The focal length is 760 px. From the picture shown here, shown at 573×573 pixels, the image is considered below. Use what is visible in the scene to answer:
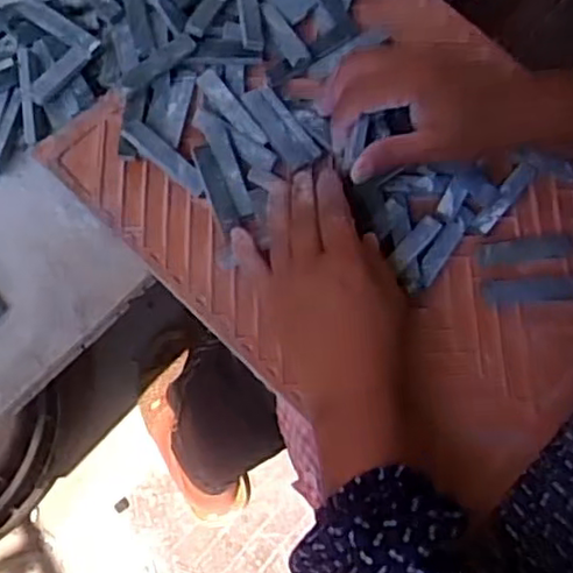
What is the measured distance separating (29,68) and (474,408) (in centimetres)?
36.5

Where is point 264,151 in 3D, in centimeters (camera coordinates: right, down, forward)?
(-1.4, -8.8, 50.4)

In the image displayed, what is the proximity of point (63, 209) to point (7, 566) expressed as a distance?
1.821 ft

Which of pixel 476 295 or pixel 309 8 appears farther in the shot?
pixel 309 8

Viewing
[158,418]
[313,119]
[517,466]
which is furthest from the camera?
[158,418]

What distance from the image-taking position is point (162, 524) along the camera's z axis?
89.0 centimetres

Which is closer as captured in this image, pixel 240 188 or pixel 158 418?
pixel 240 188

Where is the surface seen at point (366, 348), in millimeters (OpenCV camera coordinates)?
(43, 34, 413)

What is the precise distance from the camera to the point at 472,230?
0.507m

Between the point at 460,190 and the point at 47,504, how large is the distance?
2.119ft

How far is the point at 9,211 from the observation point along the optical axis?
493mm

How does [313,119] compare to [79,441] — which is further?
[79,441]

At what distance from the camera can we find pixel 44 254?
484 mm

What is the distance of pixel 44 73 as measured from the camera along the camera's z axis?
0.496 metres

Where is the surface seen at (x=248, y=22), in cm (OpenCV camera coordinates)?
(-2.6, -17.9, 52.5)

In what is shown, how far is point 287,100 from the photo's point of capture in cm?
52.5

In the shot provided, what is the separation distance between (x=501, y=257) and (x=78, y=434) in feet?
1.946

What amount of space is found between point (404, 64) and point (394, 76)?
0.43 inches

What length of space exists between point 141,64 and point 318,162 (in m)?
0.135

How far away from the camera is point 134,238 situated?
0.486m

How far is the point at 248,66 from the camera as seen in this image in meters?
0.528

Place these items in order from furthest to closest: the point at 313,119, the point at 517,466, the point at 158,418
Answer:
1. the point at 158,418
2. the point at 313,119
3. the point at 517,466

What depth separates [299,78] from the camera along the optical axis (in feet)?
1.741
